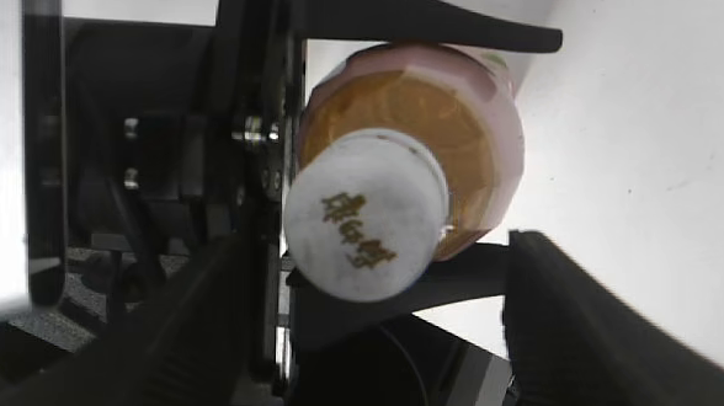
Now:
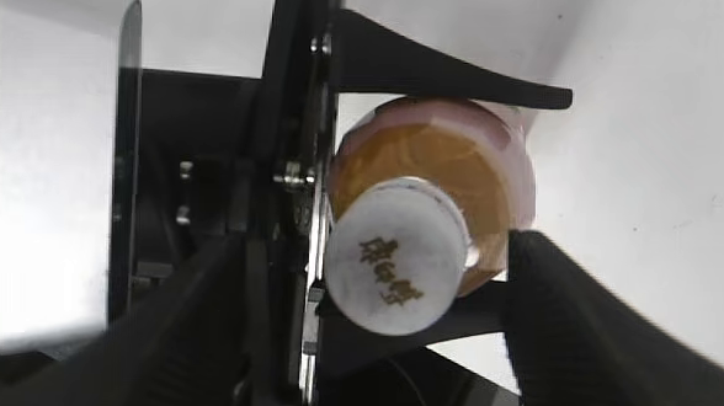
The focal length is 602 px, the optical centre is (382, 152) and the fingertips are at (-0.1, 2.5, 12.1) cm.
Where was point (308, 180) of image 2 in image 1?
[271, 136]
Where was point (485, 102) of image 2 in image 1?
[468, 48]
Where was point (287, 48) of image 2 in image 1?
out of view
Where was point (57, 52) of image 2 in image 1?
out of view
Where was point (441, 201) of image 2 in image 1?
[416, 152]
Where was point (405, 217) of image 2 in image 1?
[373, 169]
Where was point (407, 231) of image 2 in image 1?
[375, 184]
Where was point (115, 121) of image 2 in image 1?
[21, 58]
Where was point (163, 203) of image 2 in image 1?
[107, 166]
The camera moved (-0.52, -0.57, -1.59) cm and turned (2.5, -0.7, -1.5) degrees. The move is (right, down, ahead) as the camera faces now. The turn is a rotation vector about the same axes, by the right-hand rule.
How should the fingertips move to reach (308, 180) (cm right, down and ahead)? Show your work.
Match in image 1: (271, 136)
Lens distortion: small
Corrected for the turn = (271, 136) rotated by (-2.5, 0.7, 1.5) degrees = (279, 159)
Parallax in x = 279 − 308 = -29 px
Pixels from centre = 279 − 382 = -103 px
Depth = (focal length × move right − pixels from centre × move ahead) ÷ parallax = (602 × (-0.52) − (-103) × (-1.59)) ÷ (-29) = (-313.04 − 163.77) ÷ (-29) = -476.81 ÷ (-29) = 16.4 cm
Right of the camera = (x − centre x) × depth ÷ focal length = (308 − 382) × 16.4 ÷ 602 = -2.0 cm
Down from the camera = (y − centre y) × depth ÷ focal length = (180 − 152) × 16.4 ÷ 602 = 0.8 cm
From the fingertips = (right, down, depth) − fingertips = (-2.0, 0.8, 16.4) − (-0.1, 2.5, 12.1) = (-1.9, -1.7, 4.3) cm
Between the fingers? no
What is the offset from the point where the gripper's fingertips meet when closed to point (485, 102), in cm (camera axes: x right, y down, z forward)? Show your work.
Match in image 1: (468, 48)
Lens distortion: small
Corrected for the turn = (468, 48) rotated by (-2.5, 0.7, 1.5) degrees = (477, 77)
Parallax in y = 77 − 102 = -25 px
Pixels from centre = 77 − 152 = -75 px
Depth = (focal length × move down − pixels from centre × move ahead) ÷ parallax = (602 × (-0.57) − (-75) × (-1.59)) ÷ (-25) = (-343.14 − 119.25) ÷ (-25) = -462.39 ÷ (-25) = 18.5 cm
Right of the camera = (x − centre x) × depth ÷ focal length = (485 − 382) × 18.5 ÷ 602 = 3.2 cm
Down from the camera = (y − centre y) × depth ÷ focal length = (102 − 152) × 18.5 ÷ 602 = -1.5 cm
From the fingertips = (right, down, depth) − fingertips = (3.2, -1.5, 18.5) − (-0.1, 2.5, 12.1) = (3.3, -4.0, 6.4) cm
Between the fingers? no
